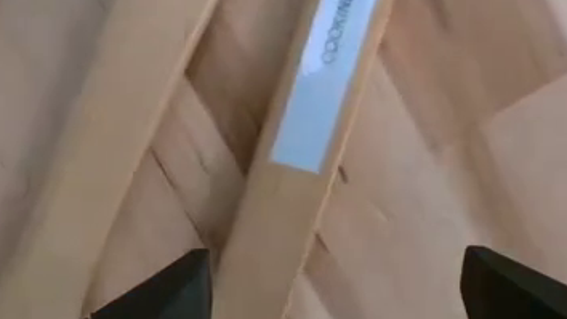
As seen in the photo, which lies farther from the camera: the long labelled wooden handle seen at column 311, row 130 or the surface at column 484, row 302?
long labelled wooden handle seen at column 311, row 130
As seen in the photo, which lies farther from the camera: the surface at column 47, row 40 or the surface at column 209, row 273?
surface at column 47, row 40
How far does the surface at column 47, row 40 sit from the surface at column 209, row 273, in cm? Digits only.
7.4
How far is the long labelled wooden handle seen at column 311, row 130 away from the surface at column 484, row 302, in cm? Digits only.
5.5
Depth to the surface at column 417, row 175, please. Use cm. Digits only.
13.4
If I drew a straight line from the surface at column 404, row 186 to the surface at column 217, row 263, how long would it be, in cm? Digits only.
5.3
